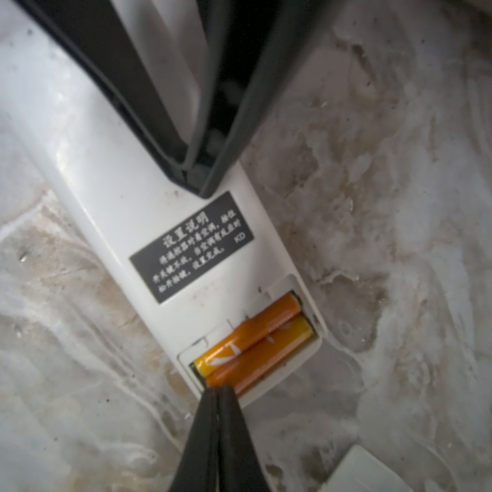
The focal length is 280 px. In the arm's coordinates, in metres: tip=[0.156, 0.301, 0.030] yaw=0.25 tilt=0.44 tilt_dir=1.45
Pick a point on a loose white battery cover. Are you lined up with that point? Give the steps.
Loose white battery cover: pixel (358, 472)
Spot straight below the gripper: (207, 374)
Gap right in the image ≈ 0.072 m
Gap up in the image ≈ -0.051 m
Image right, in the arm's axes = (cos(yaw), sin(yaw)) = (cos(0.25), sin(0.25)) = (0.969, 0.247)
Image up, in the arm's axes = (-sin(yaw), cos(yaw)) = (-0.247, 0.969)
Move = gap right · image right + gap up · image up = 0.072 · (0.969, 0.247) + (-0.051) · (-0.247, 0.969) = (0.082, -0.032) m
Goal = tip + move = (0.156, 0.301) + (0.082, -0.032) = (0.238, 0.269) m
Distance to move = √(0.082² + (-0.032)²) = 0.088 m
Lined up (within 0.02 m)? 0.088 ≥ 0.02, so no
